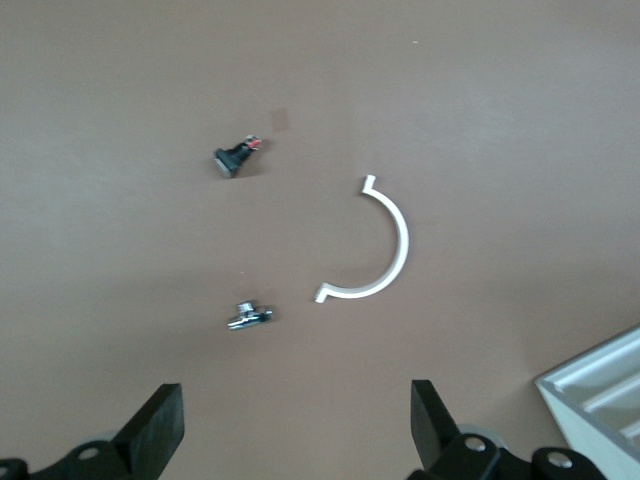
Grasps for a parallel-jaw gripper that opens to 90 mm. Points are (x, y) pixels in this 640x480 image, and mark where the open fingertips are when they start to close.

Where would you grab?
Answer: [[228, 142], [253, 165]]

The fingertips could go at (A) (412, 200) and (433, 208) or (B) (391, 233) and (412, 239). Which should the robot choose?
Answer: B

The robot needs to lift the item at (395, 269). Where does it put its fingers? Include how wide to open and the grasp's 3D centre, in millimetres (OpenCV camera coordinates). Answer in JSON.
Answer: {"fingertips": [[387, 257], [407, 265]], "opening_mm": 32, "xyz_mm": [106, 25, 552]}

